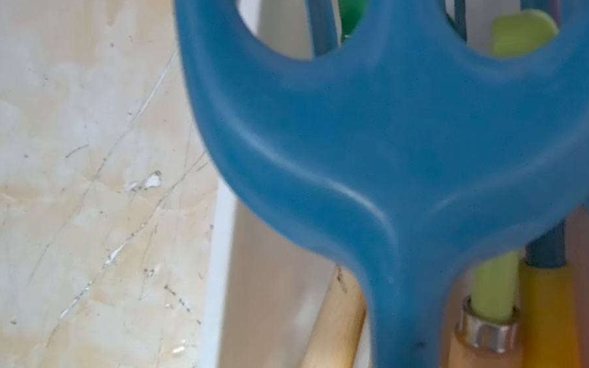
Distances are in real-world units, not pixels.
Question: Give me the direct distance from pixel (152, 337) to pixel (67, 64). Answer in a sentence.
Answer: The real-world distance between pixel (152, 337) and pixel (67, 64) is approximately 4.5 inches.

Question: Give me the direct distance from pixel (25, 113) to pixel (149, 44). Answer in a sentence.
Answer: The real-world distance between pixel (25, 113) and pixel (149, 44) is approximately 2.4 inches.

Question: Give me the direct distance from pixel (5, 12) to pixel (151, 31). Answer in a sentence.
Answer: The real-world distance between pixel (5, 12) and pixel (151, 31) is approximately 2.6 inches.

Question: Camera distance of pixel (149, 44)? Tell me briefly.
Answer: The scene depth at pixel (149, 44) is 8.2 inches.

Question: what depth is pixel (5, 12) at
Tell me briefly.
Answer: The range from the camera to pixel (5, 12) is 9.0 inches.

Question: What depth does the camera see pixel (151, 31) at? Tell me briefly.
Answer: Looking through the camera, pixel (151, 31) is about 8.2 inches away.

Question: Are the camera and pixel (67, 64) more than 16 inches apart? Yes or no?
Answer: no

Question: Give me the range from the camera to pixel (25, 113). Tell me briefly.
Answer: The depth of pixel (25, 113) is 8.8 inches.

